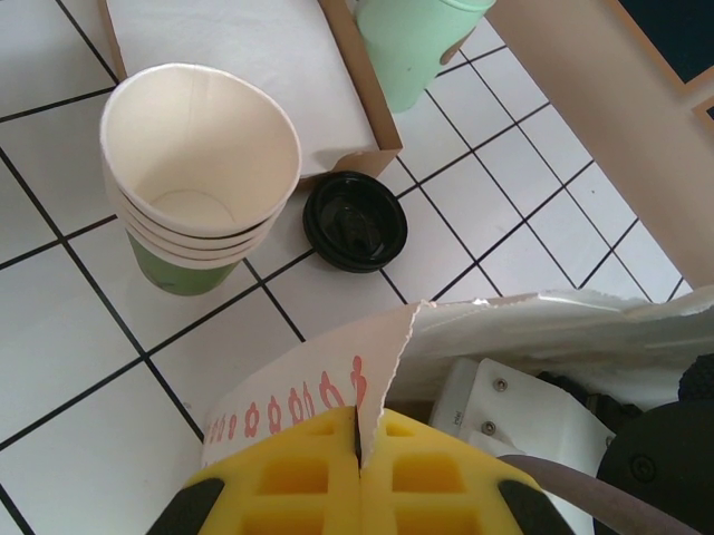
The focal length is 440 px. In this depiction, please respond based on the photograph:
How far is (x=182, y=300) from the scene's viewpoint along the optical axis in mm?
324

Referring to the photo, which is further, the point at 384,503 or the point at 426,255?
the point at 426,255

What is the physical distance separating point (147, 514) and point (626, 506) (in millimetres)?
278

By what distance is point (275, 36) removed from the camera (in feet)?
1.322

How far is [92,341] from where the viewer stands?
0.292m

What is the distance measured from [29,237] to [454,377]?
0.963 feet

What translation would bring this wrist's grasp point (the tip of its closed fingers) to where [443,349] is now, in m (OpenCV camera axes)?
(0.034, -0.003, 0.081)

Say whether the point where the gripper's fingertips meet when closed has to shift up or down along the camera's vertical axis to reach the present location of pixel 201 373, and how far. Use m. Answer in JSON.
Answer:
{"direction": "down", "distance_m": 0.040}

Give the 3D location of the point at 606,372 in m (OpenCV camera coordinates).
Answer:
(0.096, 0.039, 0.167)

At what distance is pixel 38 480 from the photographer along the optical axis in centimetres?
25.7

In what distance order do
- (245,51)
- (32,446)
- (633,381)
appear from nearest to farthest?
(633,381), (32,446), (245,51)

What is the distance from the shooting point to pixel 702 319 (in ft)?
0.427

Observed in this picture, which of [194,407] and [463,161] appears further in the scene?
[463,161]

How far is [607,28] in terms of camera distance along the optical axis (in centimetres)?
57.2

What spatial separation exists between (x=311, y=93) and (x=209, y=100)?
0.192 meters

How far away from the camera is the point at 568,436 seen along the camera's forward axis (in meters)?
0.161

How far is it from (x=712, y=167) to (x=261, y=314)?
0.604 m

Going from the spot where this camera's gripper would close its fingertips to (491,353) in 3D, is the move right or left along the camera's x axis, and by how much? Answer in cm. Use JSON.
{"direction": "right", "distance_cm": 5.3}

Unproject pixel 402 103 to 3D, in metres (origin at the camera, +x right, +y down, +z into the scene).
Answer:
(0.050, -0.177, 0.465)

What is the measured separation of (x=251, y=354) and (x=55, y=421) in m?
0.127

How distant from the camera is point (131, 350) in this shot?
0.981 feet

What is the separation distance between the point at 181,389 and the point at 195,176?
145 millimetres

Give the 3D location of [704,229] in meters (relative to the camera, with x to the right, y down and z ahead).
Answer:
(0.484, -0.057, 0.604)

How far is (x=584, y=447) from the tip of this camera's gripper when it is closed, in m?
0.111

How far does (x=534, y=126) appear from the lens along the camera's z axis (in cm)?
57.4

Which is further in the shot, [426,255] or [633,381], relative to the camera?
[426,255]

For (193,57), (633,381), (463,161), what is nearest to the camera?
(633,381)
